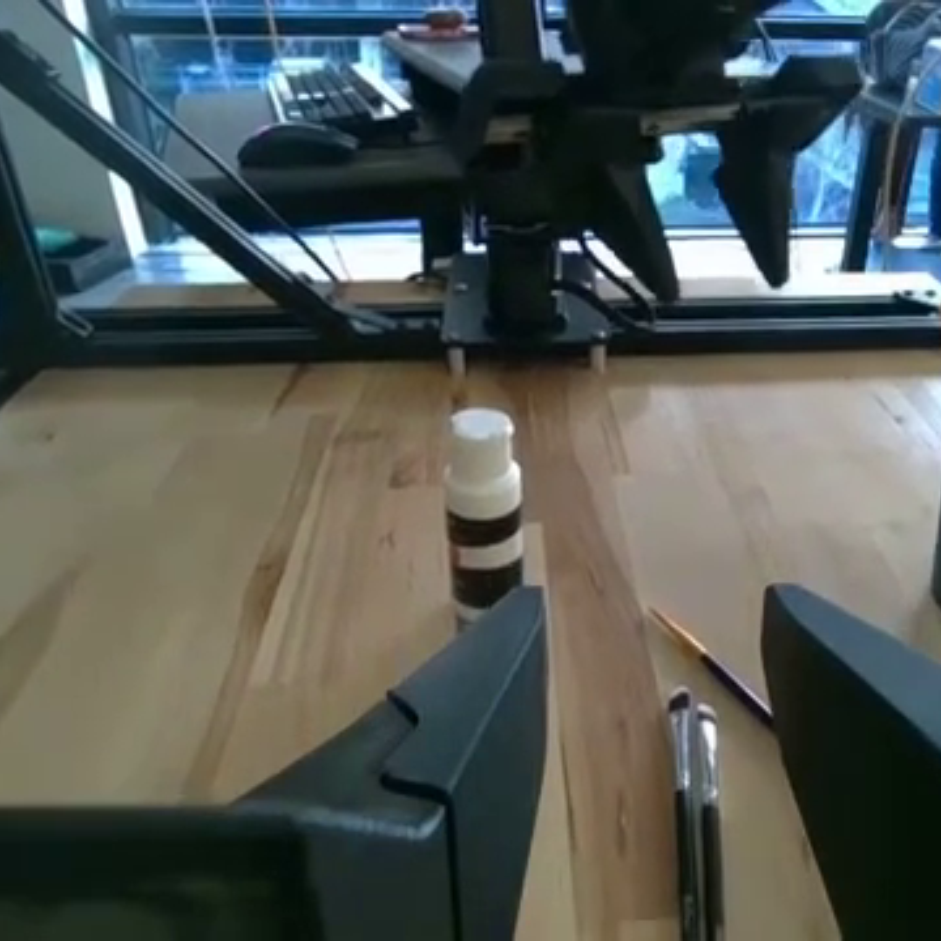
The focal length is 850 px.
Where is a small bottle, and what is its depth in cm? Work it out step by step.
Position in the image: (482, 474)
Endpoints: (449, 517), (519, 514)
Apparent size = sqrt((519 - 449)**2 + (517 - 514)**2) = 70 px
Real size ~ 3.0 cm
Depth = focal length * real size / apparent size = 850 * 3.0 / 70 = 36.4 cm
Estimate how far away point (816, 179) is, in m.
3.487
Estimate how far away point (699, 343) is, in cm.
67.3
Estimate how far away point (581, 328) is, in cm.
64.6
